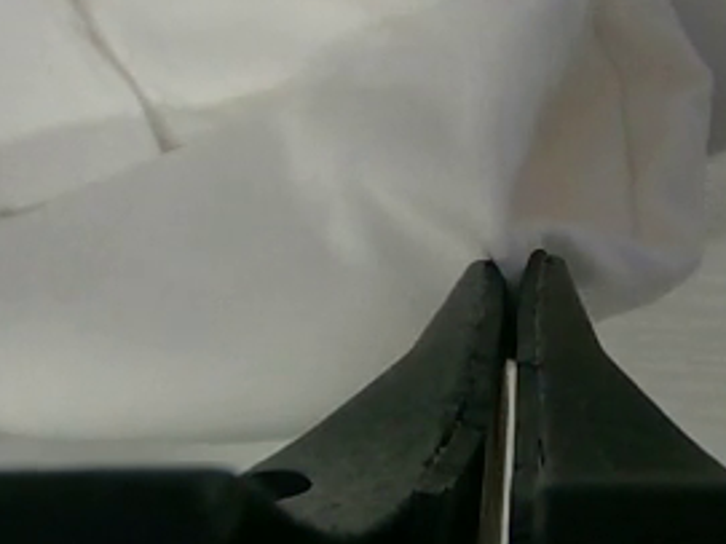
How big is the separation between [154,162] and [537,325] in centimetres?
16.3

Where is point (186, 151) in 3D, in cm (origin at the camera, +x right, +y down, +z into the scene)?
(-3.9, -2.8, 24.9)

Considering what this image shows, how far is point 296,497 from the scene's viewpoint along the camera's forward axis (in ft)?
0.244

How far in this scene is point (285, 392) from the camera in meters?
0.228

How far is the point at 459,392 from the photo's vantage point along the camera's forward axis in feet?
0.320

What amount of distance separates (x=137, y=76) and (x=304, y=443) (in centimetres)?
18.8

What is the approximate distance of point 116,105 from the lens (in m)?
0.269

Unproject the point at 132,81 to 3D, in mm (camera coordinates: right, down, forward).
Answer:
(-54, -46, 263)

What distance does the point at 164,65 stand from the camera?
25.3cm

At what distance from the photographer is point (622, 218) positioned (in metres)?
0.175

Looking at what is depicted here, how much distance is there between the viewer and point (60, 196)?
0.930ft

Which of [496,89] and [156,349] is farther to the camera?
[156,349]

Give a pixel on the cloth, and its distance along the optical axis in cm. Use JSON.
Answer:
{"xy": [590, 167], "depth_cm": 17.2}

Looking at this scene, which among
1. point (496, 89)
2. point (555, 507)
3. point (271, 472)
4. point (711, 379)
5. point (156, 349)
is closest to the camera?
point (555, 507)

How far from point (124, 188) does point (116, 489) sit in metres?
0.226

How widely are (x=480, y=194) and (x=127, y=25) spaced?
0.125 metres

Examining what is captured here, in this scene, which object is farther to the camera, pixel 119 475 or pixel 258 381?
pixel 258 381

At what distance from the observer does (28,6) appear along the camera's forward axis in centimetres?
26.9
